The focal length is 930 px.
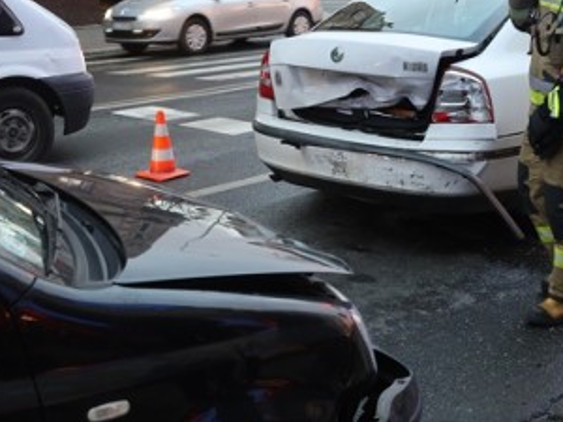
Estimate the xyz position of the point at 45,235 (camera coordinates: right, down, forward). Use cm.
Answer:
(-57, 6, 229)

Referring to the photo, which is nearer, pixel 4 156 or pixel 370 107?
pixel 370 107

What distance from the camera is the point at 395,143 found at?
521 cm

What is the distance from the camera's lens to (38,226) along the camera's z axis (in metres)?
2.35

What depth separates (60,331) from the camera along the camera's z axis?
1.86 m

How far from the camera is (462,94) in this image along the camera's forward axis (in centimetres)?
505

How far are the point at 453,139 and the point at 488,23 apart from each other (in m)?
0.87

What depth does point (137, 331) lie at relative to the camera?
1.95 meters

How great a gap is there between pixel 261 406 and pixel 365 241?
3674 millimetres

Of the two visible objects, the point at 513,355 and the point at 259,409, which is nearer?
the point at 259,409

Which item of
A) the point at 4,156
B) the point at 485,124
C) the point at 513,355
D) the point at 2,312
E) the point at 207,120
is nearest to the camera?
the point at 2,312

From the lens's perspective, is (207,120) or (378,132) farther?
(207,120)

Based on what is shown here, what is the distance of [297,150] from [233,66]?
9.29 metres

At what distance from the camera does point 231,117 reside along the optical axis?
9952mm

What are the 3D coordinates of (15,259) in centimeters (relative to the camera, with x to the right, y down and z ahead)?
(-55, 10, 196)

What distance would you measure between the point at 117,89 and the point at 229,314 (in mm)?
10790

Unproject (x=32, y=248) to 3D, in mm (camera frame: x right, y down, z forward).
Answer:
(-560, 83, 2133)

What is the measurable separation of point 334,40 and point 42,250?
143 inches

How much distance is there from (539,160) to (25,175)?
246 cm

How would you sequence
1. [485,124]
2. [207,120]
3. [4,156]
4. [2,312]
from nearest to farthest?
[2,312]
[485,124]
[4,156]
[207,120]

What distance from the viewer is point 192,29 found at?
1655 cm

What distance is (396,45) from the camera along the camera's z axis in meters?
5.22

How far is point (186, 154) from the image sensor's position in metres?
8.15
